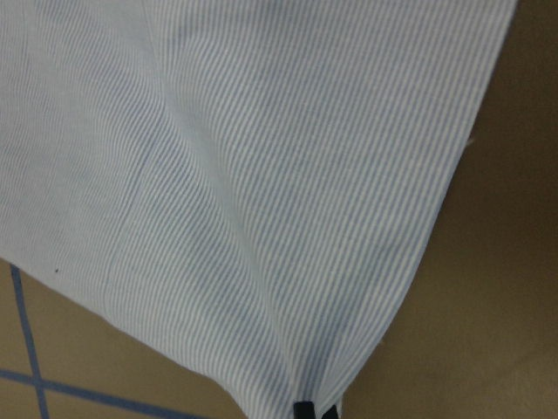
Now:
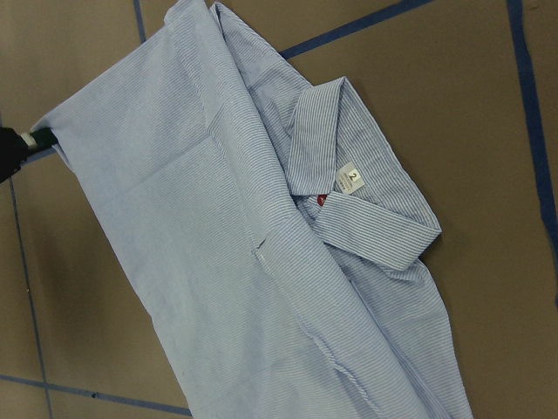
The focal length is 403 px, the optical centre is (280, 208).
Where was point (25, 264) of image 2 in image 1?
out of view
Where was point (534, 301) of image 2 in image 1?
out of view
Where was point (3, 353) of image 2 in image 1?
out of view
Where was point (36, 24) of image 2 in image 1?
out of view
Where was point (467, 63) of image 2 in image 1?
out of view
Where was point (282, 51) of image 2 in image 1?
out of view
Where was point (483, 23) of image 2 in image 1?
out of view
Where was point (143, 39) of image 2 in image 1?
out of view
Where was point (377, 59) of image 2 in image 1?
out of view
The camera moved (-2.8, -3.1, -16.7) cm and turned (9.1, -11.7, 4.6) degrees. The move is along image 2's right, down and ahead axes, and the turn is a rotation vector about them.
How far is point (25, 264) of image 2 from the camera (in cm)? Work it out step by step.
Match in image 1: out of view, so can't triangulate
Depth: about 70.0 cm
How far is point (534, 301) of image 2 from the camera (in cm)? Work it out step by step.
Match in image 1: out of view, so can't triangulate
Depth: about 30.8 cm
